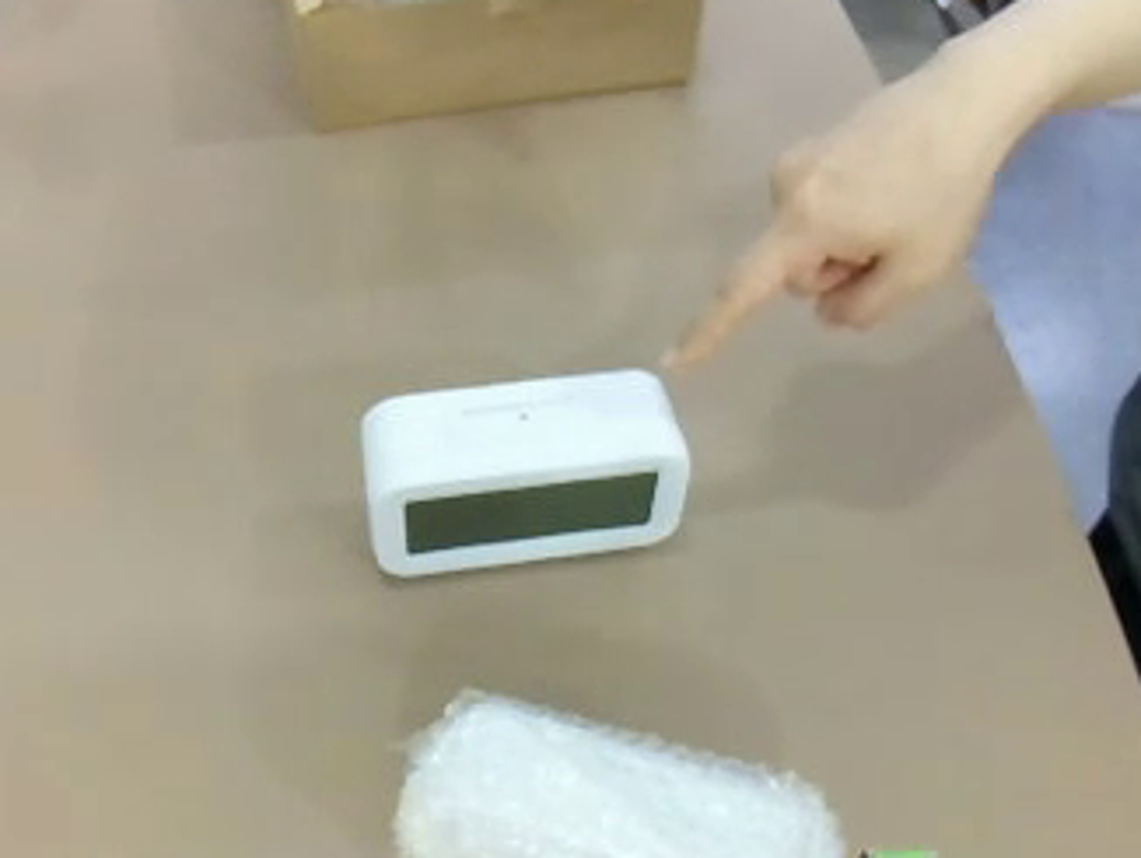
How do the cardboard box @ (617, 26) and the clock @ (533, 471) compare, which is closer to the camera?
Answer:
the clock
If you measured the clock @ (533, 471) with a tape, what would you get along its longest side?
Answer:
5.2in
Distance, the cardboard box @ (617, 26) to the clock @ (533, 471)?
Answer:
13.4in
